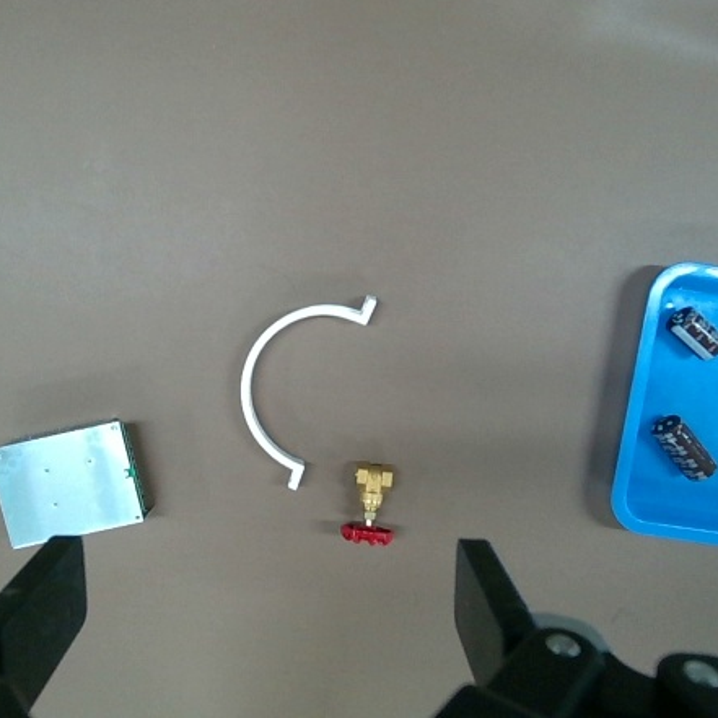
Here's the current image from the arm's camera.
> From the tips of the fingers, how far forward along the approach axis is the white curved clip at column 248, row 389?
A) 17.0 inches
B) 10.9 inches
A
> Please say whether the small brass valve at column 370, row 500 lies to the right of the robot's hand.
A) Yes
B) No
A
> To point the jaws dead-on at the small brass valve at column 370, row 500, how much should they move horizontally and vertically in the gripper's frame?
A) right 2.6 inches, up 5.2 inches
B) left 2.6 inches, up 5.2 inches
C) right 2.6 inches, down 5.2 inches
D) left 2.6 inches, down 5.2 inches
C
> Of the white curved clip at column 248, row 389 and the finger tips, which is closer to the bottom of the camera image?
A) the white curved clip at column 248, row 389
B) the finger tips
B
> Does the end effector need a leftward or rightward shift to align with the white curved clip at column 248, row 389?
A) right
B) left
B
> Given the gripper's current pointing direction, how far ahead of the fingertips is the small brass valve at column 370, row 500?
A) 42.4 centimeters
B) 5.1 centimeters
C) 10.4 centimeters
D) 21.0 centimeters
A
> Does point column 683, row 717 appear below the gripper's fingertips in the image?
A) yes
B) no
A
